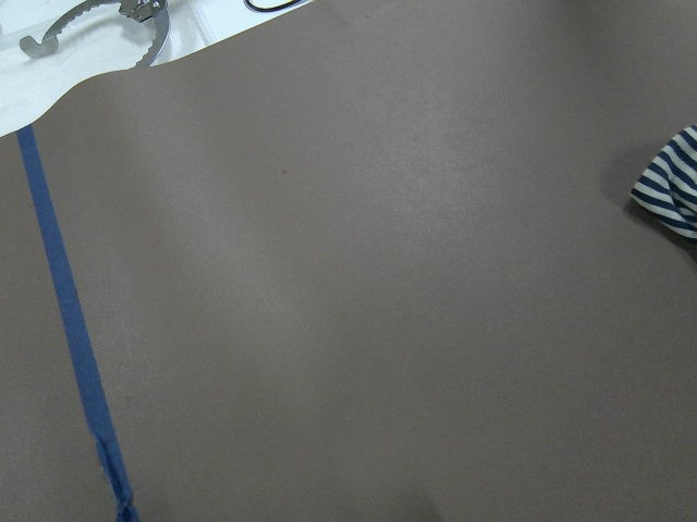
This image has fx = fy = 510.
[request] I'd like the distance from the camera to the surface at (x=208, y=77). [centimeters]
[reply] It's roughly 30.4 centimetres from the lens.
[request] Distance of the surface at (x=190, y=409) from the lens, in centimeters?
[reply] Close to 21.2 centimetres.
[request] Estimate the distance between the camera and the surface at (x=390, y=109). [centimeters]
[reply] About 27.8 centimetres.
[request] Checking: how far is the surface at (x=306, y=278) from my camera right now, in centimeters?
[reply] Looks like 23.5 centimetres.
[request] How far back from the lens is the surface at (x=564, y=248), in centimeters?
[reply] 22.7 centimetres.
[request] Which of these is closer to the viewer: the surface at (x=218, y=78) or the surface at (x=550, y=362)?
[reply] The surface at (x=550, y=362) sits closer.
